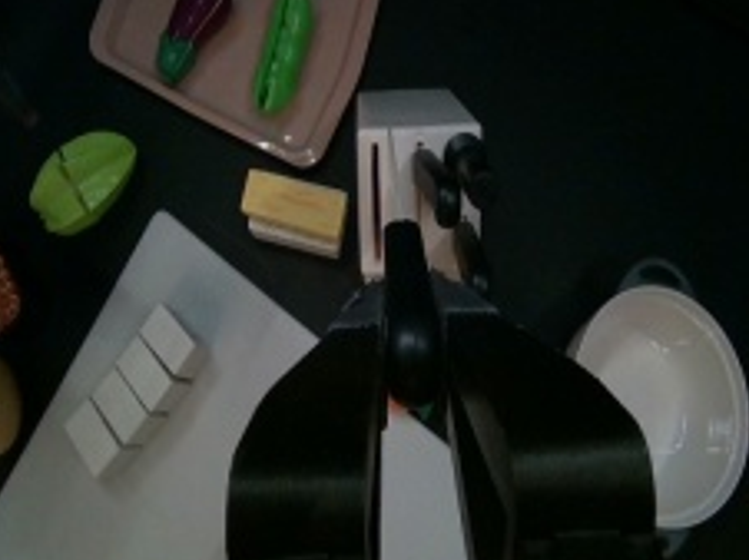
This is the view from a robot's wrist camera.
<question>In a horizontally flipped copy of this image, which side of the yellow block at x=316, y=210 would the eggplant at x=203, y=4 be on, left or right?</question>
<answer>Right</answer>
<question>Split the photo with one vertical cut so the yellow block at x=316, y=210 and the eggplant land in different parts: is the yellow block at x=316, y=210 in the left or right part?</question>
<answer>Right</answer>
